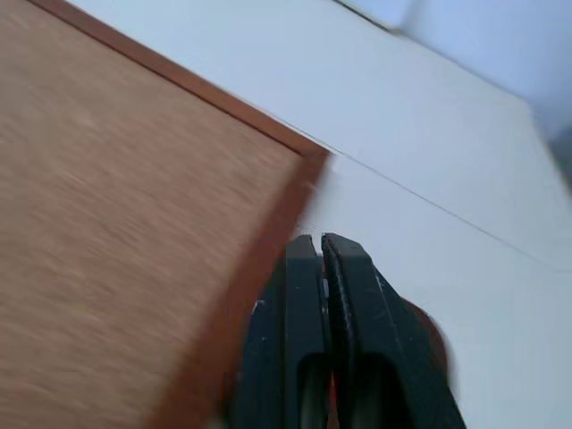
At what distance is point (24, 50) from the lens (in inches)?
7.01

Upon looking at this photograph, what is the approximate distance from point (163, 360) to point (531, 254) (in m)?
0.297

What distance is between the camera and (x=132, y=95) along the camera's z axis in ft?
0.625

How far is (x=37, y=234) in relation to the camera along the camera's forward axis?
12.2 cm

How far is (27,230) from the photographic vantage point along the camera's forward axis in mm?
122

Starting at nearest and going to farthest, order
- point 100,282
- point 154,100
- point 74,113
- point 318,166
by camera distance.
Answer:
point 100,282 < point 74,113 < point 154,100 < point 318,166

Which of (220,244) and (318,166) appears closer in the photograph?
(220,244)

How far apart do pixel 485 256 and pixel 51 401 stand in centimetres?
26.7

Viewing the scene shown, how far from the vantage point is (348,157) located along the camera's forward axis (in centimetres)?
26.1

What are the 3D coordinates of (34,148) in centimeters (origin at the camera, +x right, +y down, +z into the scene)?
(-10.3, -2.7, 14.4)

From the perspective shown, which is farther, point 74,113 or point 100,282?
point 74,113

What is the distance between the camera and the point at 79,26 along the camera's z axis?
0.208 m

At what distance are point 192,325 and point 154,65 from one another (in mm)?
165

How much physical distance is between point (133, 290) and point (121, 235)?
0.078ft

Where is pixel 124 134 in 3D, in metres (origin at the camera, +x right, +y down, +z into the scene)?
(-0.076, -0.039, 0.169)

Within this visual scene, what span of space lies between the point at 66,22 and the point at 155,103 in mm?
80

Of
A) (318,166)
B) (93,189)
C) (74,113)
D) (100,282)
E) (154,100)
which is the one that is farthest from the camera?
(318,166)

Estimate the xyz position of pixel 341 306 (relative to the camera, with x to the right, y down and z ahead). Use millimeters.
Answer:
(11, 17, 67)

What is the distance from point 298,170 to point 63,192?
0.389 feet

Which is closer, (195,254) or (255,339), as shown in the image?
(255,339)

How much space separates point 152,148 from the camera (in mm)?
171

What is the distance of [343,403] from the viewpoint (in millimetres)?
66

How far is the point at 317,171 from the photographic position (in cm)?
22.5
